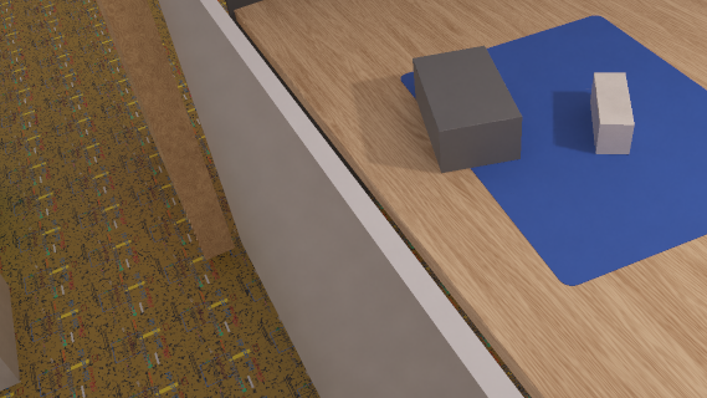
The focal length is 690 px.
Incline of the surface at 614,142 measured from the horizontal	90°
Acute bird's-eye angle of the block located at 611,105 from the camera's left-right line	79°
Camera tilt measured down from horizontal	42°
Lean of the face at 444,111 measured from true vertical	90°
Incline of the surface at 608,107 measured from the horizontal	0°
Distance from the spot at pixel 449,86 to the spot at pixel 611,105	10 in
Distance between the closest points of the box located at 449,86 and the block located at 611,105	4 in
